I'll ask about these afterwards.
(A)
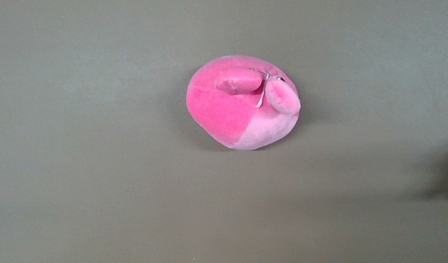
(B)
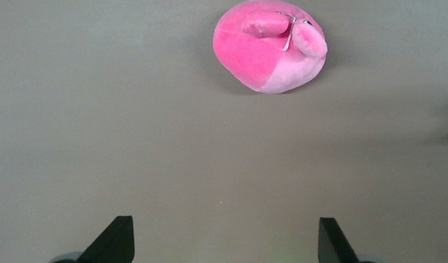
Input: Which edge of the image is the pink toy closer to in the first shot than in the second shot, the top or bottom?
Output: bottom
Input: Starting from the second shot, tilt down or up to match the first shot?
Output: up
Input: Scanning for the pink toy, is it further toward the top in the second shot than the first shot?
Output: yes
